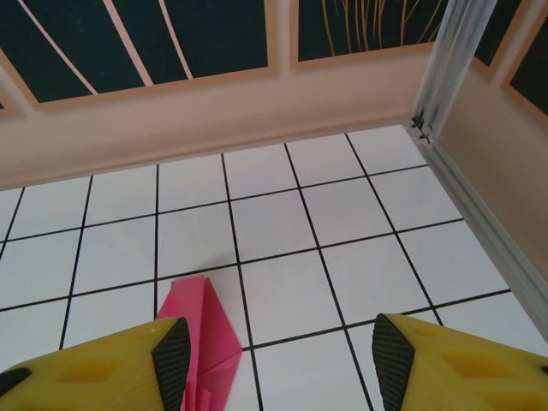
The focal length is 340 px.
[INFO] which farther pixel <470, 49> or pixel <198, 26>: pixel <470, 49>
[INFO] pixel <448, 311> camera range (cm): 36.5
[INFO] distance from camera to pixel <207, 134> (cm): 53.7
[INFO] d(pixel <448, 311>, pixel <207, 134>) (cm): 41.1
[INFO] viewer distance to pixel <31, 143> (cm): 48.1
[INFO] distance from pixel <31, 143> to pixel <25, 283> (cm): 20.6
